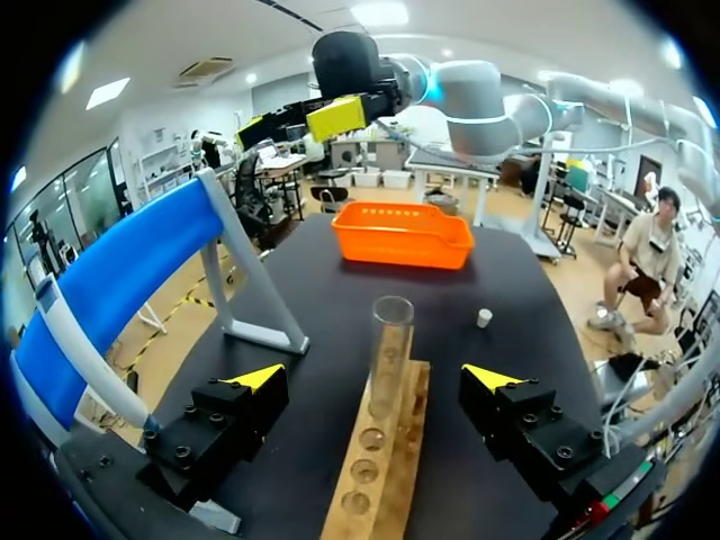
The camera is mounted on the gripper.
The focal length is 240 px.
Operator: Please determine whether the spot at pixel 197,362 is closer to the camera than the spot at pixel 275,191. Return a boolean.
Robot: True
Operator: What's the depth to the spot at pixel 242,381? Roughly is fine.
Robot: About 78 millimeters
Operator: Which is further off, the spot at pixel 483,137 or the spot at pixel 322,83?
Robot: The spot at pixel 483,137
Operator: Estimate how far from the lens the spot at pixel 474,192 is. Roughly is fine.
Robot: About 3534 millimeters
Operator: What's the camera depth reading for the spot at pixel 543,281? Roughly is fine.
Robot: About 455 millimeters
